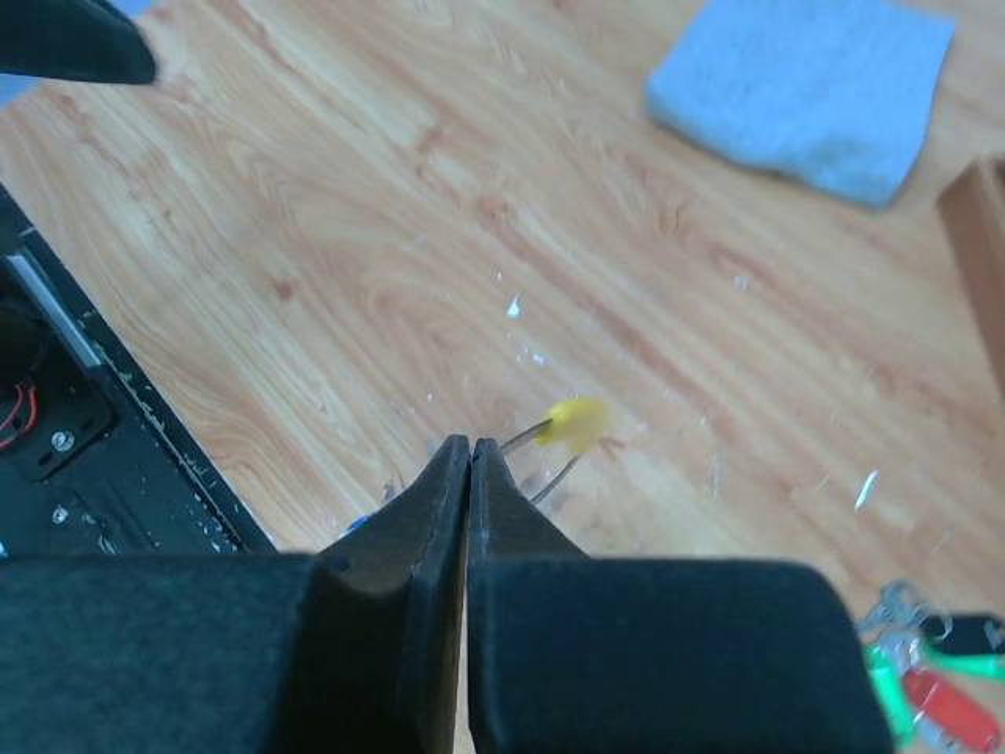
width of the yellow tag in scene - 4.0 cm
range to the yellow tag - 40.4 cm
